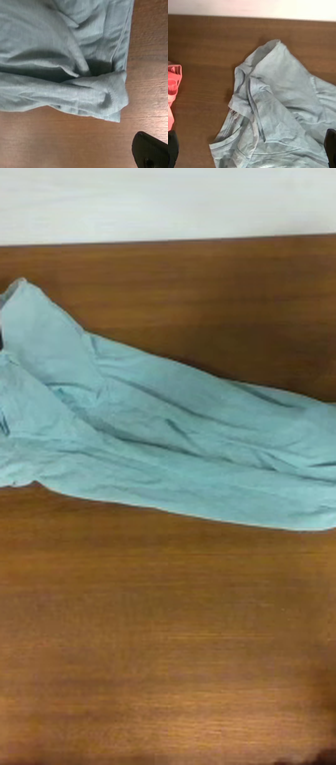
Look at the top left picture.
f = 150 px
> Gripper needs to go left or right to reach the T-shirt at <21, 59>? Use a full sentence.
To bring the tool in line with the T-shirt at <21, 59>, nudge it left.
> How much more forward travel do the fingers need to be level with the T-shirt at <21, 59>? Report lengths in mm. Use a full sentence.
Along the gripper's pointing direction, the T-shirt at <21, 59> lies ahead of the fingertips by 151 millimetres.
